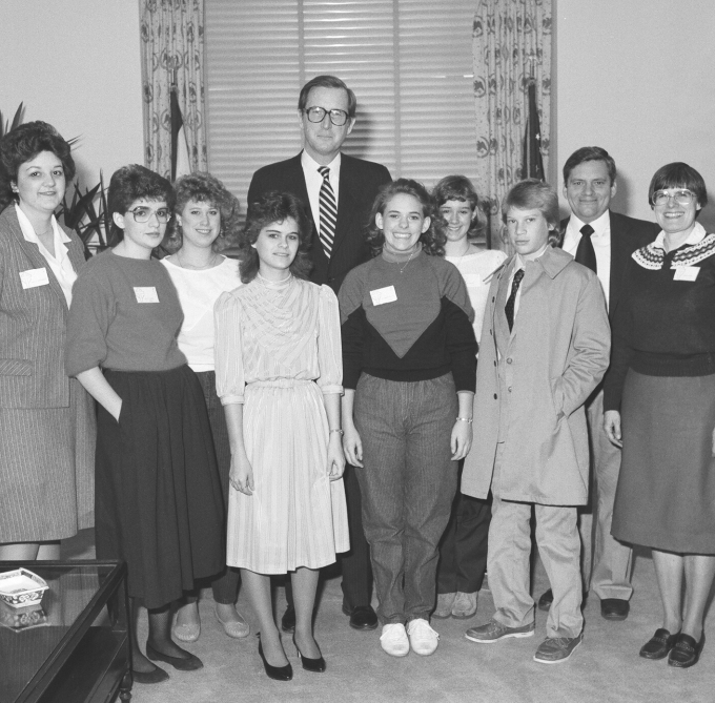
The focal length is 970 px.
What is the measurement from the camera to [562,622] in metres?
3.03

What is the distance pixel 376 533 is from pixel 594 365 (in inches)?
33.4

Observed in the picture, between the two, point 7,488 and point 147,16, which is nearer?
point 7,488

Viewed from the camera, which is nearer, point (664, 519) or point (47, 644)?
point (47, 644)

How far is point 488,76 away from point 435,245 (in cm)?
373

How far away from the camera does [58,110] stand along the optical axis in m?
6.24

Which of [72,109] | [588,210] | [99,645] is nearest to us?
[99,645]

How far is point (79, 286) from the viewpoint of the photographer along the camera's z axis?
8.95ft

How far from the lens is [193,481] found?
113 inches

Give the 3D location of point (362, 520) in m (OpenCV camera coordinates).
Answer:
(0.02, 0.55, 3.17)

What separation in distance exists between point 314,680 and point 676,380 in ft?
4.54

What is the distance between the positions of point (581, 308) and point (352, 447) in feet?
2.66

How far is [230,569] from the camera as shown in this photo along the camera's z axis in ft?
10.8

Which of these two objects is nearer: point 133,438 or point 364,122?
point 133,438

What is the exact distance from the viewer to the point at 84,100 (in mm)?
6249

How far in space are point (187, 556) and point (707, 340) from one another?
164 cm

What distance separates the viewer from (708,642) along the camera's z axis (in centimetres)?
314

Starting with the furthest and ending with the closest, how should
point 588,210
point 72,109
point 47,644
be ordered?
point 72,109
point 588,210
point 47,644

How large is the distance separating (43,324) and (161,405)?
416mm

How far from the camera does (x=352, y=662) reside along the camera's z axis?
9.85ft

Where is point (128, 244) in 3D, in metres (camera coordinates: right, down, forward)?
(-0.67, -0.32, 2.84)

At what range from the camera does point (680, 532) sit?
2859 mm

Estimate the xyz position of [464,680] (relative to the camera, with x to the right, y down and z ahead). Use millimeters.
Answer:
(314, 970, 2851)
